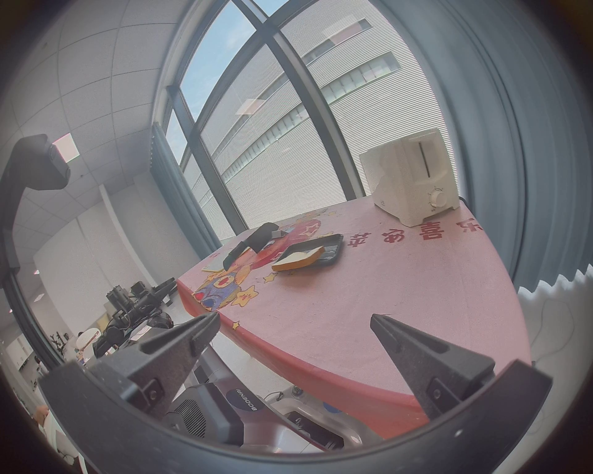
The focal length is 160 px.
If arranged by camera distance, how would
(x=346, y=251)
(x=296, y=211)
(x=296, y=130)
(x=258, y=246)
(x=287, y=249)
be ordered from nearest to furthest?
(x=346, y=251), (x=287, y=249), (x=258, y=246), (x=296, y=130), (x=296, y=211)

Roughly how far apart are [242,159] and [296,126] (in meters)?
0.661

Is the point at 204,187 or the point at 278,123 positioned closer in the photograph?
the point at 278,123

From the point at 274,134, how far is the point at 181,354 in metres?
1.265

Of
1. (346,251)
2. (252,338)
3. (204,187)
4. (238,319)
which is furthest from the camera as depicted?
(204,187)

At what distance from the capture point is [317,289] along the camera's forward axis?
0.244m

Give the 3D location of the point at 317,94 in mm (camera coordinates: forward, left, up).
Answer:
(711, -120, 802)

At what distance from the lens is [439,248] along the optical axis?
0.605 ft

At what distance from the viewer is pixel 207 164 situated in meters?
1.630

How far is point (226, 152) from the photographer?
4.692 feet

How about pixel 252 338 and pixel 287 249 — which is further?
pixel 287 249

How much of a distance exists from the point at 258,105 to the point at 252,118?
0.118 metres

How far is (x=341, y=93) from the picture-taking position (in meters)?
0.654

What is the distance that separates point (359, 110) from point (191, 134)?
6.042 feet

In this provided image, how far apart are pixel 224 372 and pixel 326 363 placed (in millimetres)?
346

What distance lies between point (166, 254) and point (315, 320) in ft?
12.750

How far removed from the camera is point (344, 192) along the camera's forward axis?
892mm

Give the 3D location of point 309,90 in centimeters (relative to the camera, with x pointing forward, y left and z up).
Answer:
(67.8, -7.2, 79.1)

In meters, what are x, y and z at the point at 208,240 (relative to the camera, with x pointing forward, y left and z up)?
(2.208, 1.298, -0.054)

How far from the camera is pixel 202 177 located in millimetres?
1864

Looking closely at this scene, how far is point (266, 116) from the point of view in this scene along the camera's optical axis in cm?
98.0

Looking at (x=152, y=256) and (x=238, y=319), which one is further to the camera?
(x=152, y=256)

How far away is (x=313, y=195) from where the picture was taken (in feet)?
3.692
